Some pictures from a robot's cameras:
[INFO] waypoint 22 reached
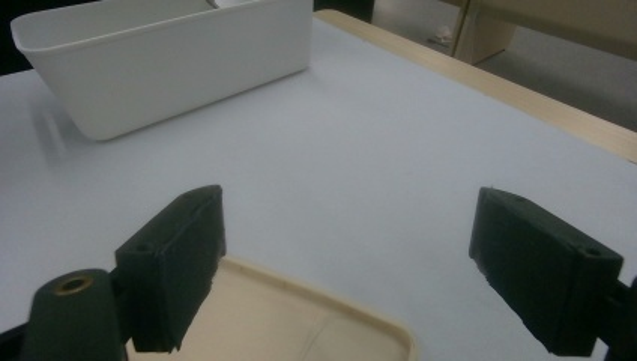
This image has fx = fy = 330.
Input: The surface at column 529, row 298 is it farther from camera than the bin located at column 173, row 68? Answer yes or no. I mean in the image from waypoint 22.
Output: no
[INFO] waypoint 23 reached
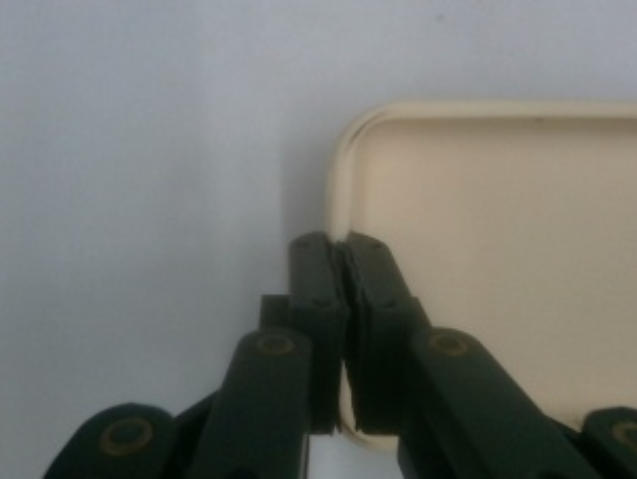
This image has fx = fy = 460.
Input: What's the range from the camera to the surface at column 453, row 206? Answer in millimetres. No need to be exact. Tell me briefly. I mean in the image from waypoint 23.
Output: The surface at column 453, row 206 sits about 117 millimeters away.
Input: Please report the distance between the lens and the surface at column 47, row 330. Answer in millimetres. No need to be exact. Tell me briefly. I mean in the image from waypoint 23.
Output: The depth is 124 millimeters.
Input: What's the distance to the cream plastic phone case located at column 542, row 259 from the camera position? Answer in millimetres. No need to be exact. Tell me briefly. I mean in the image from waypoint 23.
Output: It's 121 millimeters away.
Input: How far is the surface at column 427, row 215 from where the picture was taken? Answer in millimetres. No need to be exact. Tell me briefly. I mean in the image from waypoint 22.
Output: 249 millimeters, roughly.
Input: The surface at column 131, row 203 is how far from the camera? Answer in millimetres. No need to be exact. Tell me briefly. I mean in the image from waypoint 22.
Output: Somewhere near 259 millimeters.
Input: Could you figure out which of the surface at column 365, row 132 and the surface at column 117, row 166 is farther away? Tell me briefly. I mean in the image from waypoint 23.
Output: That's the surface at column 117, row 166.
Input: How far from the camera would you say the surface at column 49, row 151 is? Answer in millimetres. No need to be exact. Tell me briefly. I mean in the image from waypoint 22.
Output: Looks like 302 millimeters.
